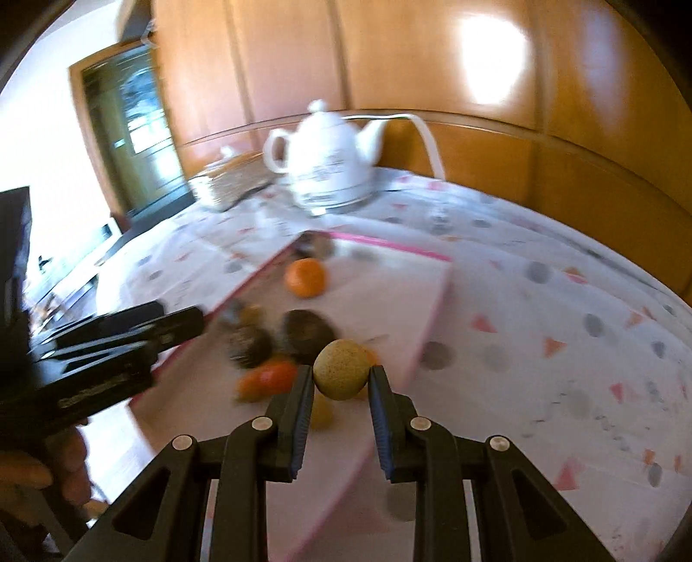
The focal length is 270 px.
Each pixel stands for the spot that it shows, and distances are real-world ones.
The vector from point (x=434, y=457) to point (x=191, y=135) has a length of 139.2 cm.
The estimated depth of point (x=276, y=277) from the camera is 30.5 cm.
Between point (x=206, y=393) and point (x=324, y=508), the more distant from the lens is point (x=206, y=393).
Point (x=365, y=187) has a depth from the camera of 42.3 cm.
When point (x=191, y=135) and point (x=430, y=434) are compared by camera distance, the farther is point (x=191, y=135).
